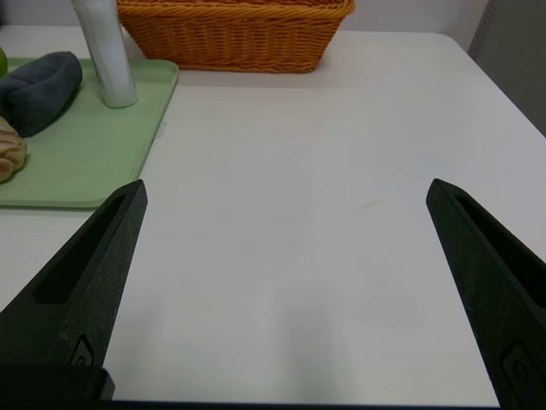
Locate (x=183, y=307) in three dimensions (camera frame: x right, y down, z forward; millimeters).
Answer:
(-58, 66, 236)

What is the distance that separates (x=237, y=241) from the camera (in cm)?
27.8

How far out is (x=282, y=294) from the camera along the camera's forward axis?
0.809ft

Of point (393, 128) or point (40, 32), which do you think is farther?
point (40, 32)

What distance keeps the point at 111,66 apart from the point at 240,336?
0.306m

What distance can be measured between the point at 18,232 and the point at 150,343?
5.88 inches

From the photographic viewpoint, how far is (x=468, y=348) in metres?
0.226

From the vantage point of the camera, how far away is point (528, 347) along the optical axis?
2.89 inches

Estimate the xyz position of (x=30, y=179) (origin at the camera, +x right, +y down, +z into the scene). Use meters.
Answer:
(-0.215, -0.022, 0.314)

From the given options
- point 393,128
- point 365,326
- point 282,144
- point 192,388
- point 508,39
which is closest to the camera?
point 192,388

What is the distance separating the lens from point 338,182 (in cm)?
33.1

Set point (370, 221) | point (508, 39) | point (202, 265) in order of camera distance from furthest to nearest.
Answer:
point (508, 39) > point (370, 221) > point (202, 265)

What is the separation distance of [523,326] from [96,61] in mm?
412

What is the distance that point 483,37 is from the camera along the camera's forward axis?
2.027ft

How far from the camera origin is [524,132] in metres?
0.405

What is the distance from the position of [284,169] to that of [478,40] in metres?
0.492

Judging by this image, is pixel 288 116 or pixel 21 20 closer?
pixel 288 116

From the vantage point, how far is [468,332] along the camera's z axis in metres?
0.233

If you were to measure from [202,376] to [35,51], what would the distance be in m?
0.542

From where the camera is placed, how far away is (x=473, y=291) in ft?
0.308

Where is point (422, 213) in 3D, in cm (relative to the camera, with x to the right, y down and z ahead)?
(12.2, 0.7, 30.8)

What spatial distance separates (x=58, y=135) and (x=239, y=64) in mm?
237

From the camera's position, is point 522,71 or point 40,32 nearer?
point 40,32
